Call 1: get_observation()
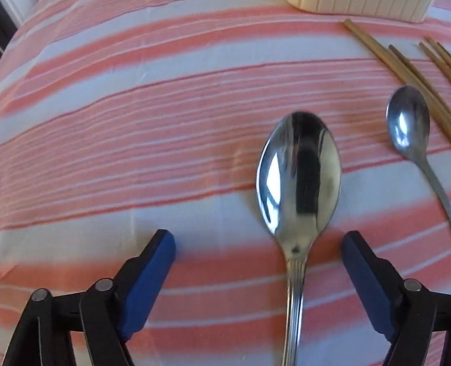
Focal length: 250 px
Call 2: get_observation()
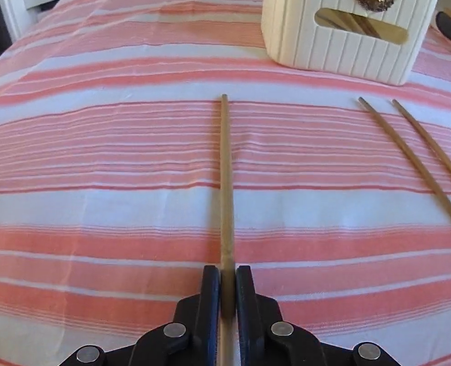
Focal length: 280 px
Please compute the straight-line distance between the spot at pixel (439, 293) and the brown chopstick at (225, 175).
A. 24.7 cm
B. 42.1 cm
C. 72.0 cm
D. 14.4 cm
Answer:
D. 14.4 cm
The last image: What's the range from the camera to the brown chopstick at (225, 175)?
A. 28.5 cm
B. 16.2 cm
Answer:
B. 16.2 cm
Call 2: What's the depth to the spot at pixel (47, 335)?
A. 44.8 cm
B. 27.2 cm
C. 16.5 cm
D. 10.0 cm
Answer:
D. 10.0 cm
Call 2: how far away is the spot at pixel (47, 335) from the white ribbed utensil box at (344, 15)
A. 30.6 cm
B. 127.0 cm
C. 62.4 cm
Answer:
A. 30.6 cm
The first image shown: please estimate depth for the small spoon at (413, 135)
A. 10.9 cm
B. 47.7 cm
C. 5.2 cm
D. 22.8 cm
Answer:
A. 10.9 cm
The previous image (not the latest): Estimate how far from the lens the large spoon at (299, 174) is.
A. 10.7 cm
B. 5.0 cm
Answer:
A. 10.7 cm
